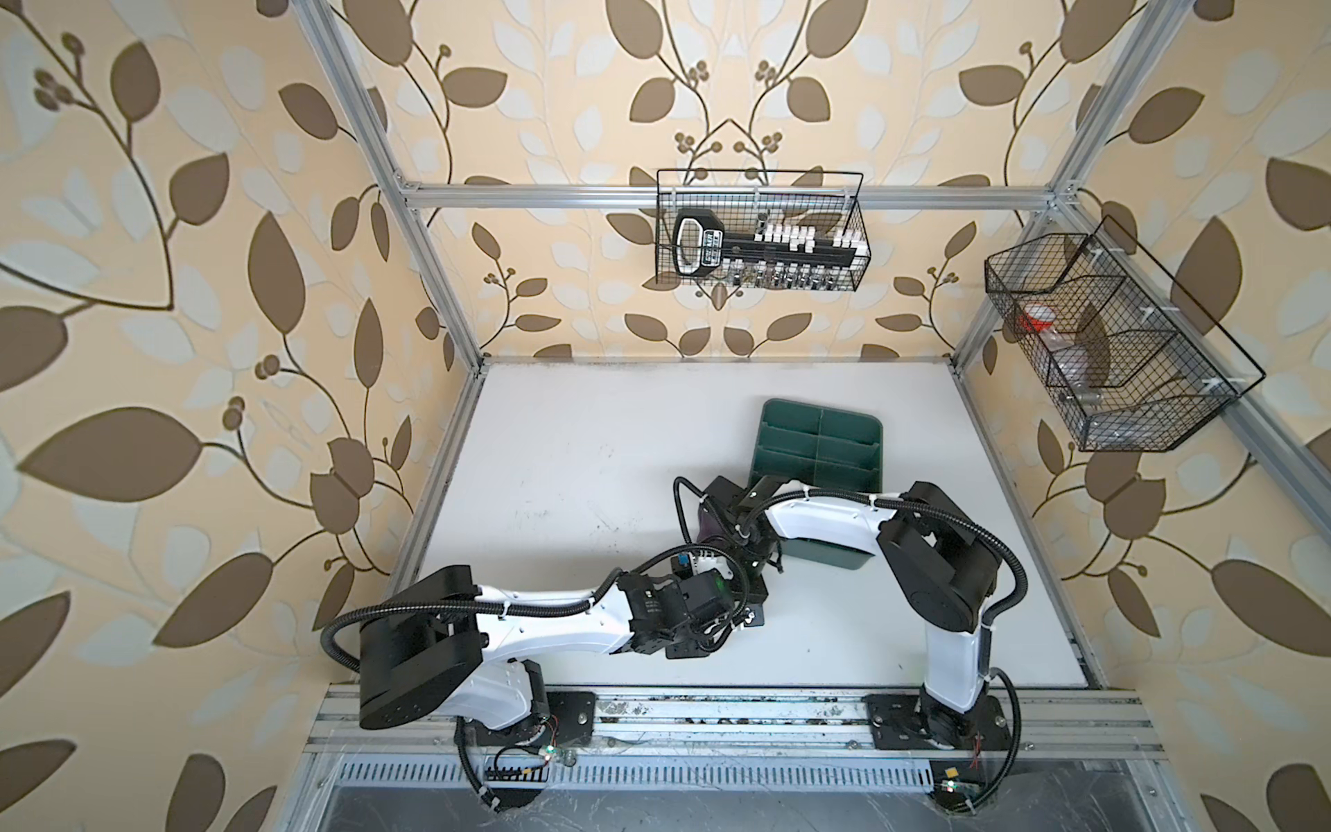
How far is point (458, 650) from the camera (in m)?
0.421
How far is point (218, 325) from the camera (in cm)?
59.1
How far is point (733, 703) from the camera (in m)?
0.770
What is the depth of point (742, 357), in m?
1.263
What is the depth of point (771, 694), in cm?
77.6
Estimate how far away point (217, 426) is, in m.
0.601
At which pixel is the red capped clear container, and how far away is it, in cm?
(1036, 317), 82.1 cm
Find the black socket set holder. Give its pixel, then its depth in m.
(778, 256), 0.846 m
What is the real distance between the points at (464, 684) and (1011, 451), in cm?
110.2
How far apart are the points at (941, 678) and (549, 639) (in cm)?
47.0
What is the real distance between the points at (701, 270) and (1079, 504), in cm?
78.1
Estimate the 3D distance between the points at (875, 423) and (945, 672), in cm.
50.5
